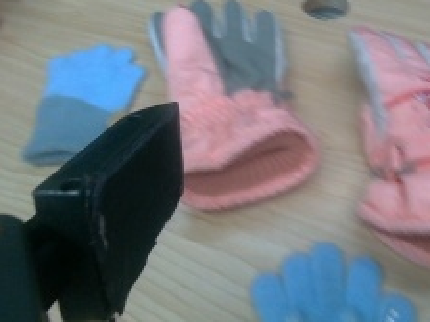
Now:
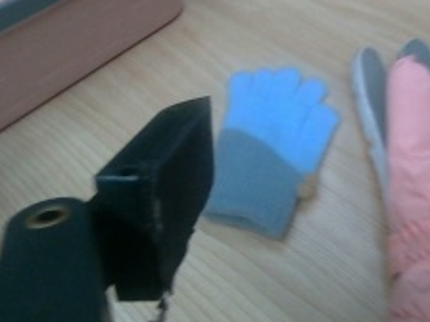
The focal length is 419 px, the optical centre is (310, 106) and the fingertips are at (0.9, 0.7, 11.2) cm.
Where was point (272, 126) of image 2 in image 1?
[85, 86]
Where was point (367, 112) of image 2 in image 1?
[160, 56]
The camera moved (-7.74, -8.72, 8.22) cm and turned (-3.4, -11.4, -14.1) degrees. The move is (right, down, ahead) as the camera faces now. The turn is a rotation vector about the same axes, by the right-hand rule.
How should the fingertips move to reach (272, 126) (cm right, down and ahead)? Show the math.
In image 1: (85, 86)
Lens distortion: small
Without the rotation = (85, 86) rotated by (3.4, 11.4, 14.1) degrees = (195, 23)
Disparity in y = 23 - 126 = -103 px
Pixels from centre = 23 - 106 = -83 px
Depth = (focal length * move down - pixels from centre * move ahead) / disparity = (419 * (-8.72) - (-83) * 8.22) / (-103) = (-3653.68 - (-682.26)) / (-103) = -2971.42 / (-103) = 28.8 cm
Right of the camera = (x - centre x) * depth / focal length = (272 - 310) * 28.8 / 419 = -2.6 cm
Down from the camera = (y - centre y) * depth / focal length = (126 - 106) * 28.8 / 419 = 1.4 cm
From the fingertips = (right, down, depth) - fingertips = (-2.6, 1.4, 28.8) - (0.9, 0.7, 11.2) = (-3.5, 0.7, 17.6) cm
Would closing now pinch that exact spot? no
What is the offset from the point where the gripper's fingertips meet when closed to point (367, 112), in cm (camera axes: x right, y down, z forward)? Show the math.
In image 1: (160, 56)
Lens distortion: small
Without the rotation = (160, 56) rotated by (3.4, 11.4, 14.1) degrees = (266, 10)
Disparity in y = 10 - 112 = -102 px
Pixels from centre = 10 - 106 = -96 px
Depth = (focal length * move down - pixels from centre * move ahead) / disparity = (419 * (-8.72) - (-96) * 8.22) / (-102) = (-3653.68 - (-789.12)) / (-102) = -2864.56 / (-102) = 28.1 cm
Right of the camera = (x - centre x) * depth / focal length = (367 - 310) * 28.1 / 419 = 3.8 cm
Down from the camera = (y - centre y) * depth / focal length = (112 - 106) * 28.1 / 419 = 0.4 cm
From the fingertips = (right, down, depth) - fingertips = (3.8, 0.4, 28.1) - (0.9, 0.7, 11.2) = (2.9, -0.3, 16.9) cm
Would closing now pinch that exact spot? no
